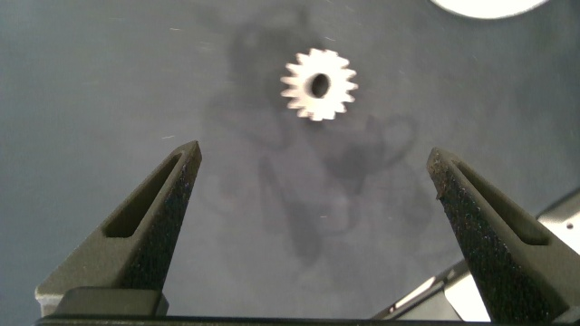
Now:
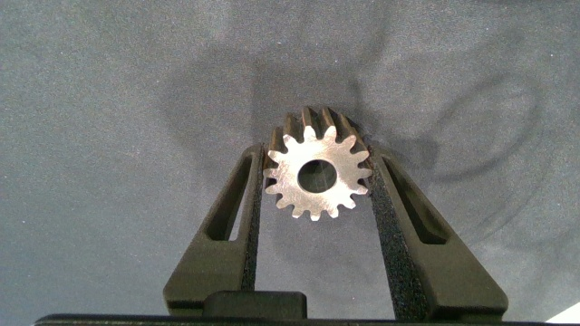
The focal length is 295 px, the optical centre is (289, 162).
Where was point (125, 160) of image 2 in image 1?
[195, 52]
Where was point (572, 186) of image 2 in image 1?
[478, 154]
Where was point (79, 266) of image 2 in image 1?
[115, 136]
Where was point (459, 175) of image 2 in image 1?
[414, 127]
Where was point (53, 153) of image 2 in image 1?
[143, 31]
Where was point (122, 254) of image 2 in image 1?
[157, 133]
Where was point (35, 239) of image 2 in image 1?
[90, 101]
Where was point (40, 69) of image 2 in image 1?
out of view
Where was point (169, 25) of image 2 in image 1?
out of view
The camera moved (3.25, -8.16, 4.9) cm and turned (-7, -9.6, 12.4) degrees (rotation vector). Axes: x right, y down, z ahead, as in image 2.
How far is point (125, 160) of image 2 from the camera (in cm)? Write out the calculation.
In image 1: (195, 52)
Lens distortion: small
Without the rotation = (195, 52) rotated by (7, 9.6, -12.4) degrees = (219, 33)
Shift in y = 33 - 160 = -127 px
Pixels from centre = 33 - 162 = -129 px
Depth = (focal length × move down - pixels from centre × move ahead) / shift = (295 × (-8.16) - (-129) × 4.9) / (-127) = (-2407.2 - (-632.1)) / (-127) = -1775.1 / (-127) = 14.0 cm
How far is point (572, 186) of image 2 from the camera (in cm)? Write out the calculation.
In image 1: (478, 154)
Lens distortion: small
Without the rotation = (478, 154) rotated by (7, 9.6, -12.4) degrees = (550, 61)
Shift in y = 61 - 186 = -125 px
Pixels from centre = 61 - 162 = -101 px
Depth = (focal length × move down - pixels from centre × move ahead) / shift = (295 × (-8.16) - (-101) × 4.9) / (-125) = (-2407.2 - (-494.9)) / (-125) = -1912.3 / (-125) = 15.3 cm
